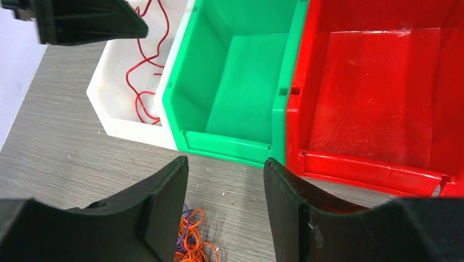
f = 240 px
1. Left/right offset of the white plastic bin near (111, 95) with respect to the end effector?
0.148 m to the left
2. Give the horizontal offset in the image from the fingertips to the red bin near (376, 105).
0.143 m to the right
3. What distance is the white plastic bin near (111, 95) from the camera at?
0.305 m
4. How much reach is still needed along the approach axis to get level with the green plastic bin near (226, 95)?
0.143 m
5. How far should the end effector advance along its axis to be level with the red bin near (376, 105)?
0.082 m
